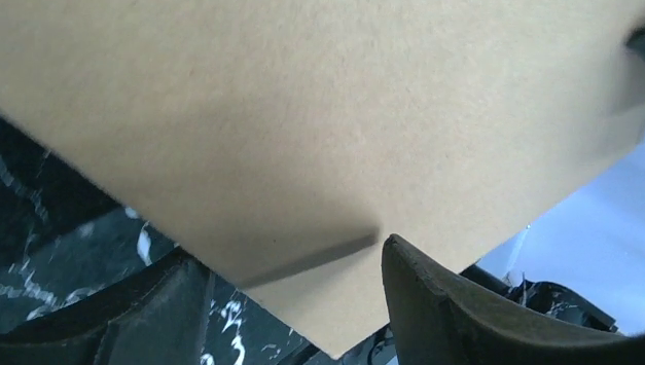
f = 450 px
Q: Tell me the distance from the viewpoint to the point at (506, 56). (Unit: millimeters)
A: 130
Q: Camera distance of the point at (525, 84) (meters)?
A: 0.141
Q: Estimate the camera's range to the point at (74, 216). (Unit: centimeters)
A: 14.4
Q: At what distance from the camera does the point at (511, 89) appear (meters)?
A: 0.139
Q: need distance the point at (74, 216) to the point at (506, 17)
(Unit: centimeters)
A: 14.5
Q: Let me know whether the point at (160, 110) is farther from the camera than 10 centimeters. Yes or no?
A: no
